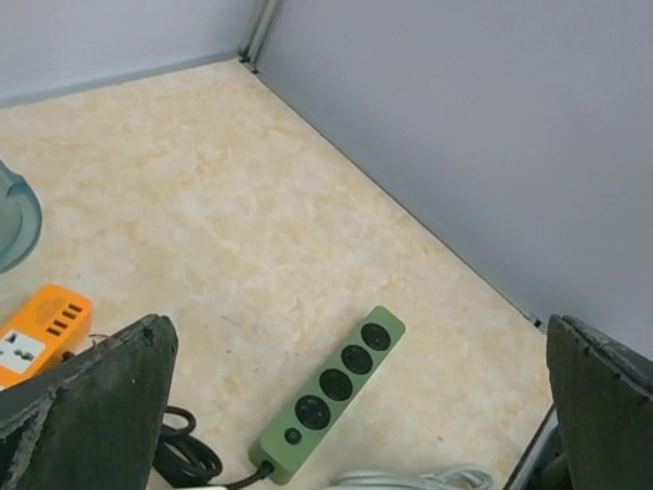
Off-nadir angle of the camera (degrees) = 50
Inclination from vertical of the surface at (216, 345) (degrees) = 90
